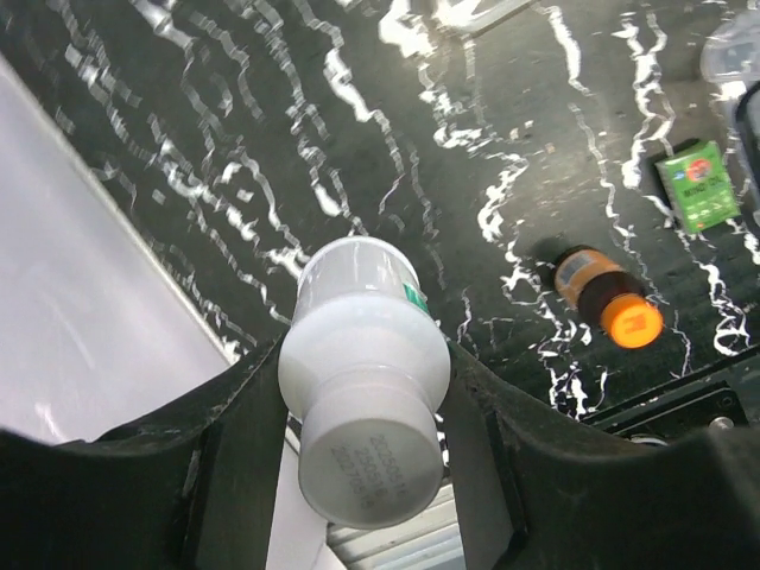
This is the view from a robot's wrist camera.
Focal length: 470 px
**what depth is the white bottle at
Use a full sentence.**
The distance between the lens and the white bottle is 4.2 in.

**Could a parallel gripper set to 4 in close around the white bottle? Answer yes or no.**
Yes

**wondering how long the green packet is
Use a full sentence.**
The real-world length of the green packet comes to approximately 2.3 in.

